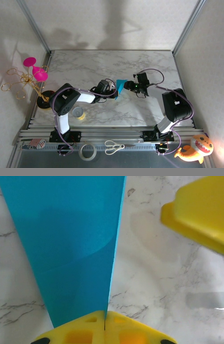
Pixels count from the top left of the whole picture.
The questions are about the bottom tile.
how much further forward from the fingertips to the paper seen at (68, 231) 39 millimetres
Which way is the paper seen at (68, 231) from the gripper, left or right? Left
